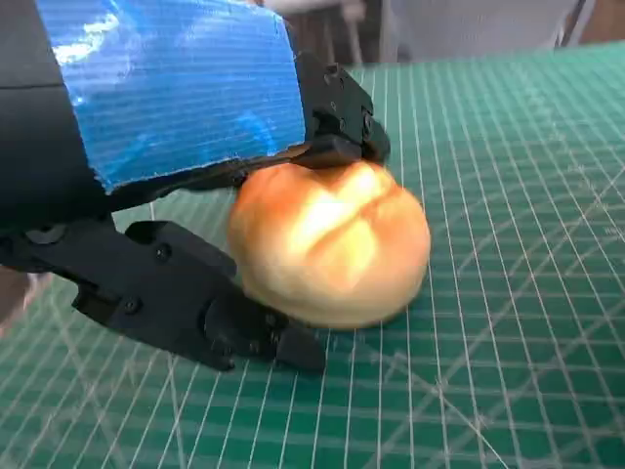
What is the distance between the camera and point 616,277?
0.135 meters

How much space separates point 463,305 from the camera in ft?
0.449

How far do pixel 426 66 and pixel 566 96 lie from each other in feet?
0.348

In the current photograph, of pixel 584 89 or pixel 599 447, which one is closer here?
pixel 599 447

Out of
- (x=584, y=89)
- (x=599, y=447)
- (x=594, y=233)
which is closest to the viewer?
(x=599, y=447)

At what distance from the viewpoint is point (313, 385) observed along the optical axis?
4.89 inches

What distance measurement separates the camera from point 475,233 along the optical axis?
162mm

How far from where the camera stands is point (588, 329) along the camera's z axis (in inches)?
4.84

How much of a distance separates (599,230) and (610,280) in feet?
0.089

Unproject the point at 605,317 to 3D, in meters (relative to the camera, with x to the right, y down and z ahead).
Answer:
(0.097, 0.026, 0.125)

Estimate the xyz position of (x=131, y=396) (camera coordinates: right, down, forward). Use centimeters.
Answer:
(-6.2, 5.5, 13.1)

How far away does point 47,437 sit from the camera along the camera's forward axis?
4.95 inches

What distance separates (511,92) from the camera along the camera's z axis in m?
0.247

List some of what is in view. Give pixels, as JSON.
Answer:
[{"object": "bun", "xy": [331, 244]}]

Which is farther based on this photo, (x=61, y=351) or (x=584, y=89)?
(x=584, y=89)

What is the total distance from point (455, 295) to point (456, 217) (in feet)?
0.144

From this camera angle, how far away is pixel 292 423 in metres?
0.116

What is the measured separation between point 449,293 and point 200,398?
9.5cm
